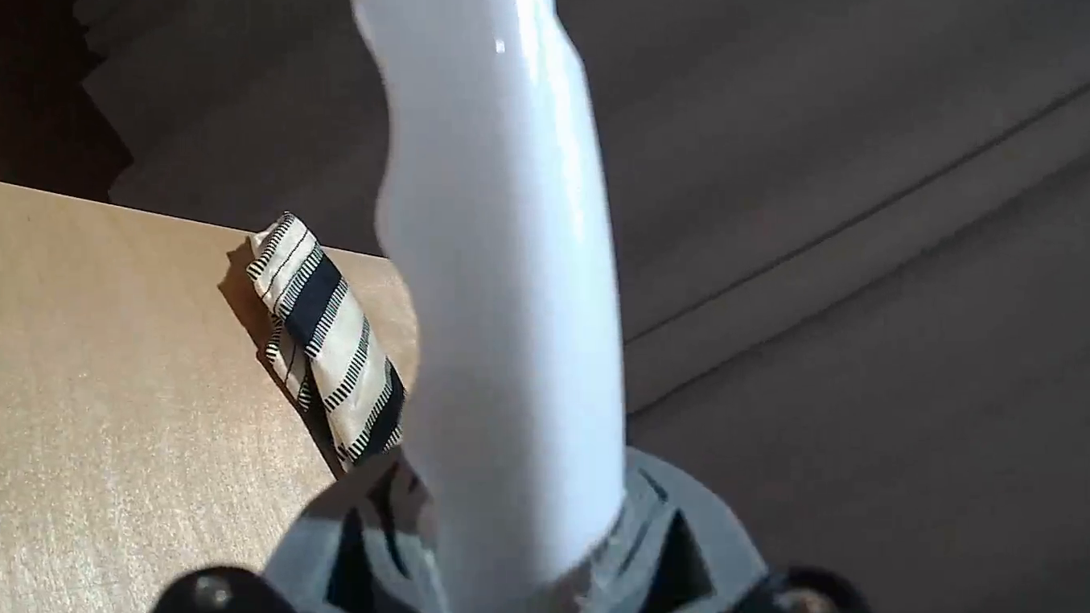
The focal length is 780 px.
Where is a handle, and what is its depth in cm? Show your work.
Position in the image: (506, 226)
Opposite edges: (400, 274), (612, 242)
Apparent size = sqrt((612 - 400)^2 + (274 - 242)^2) = 214 px
Real size: about 2.5 cm
Distance from the camera = focal length * real size / apparent size = 780 * 2.5 / 214 = 9.1 cm
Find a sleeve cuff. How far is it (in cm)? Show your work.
Position in the image: (325, 338)
Opposite edges: (270, 370), (365, 314)
Apparent size = sqrt((365 - 270)^2 + (370 - 314)^2) = 110 px
Real size: about 4.2 cm
Distance from the camera = focal length * real size / apparent size = 780 * 4.2 / 110 = 29.8 cm
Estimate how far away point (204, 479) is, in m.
0.230
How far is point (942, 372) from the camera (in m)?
0.929
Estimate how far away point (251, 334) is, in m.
0.287
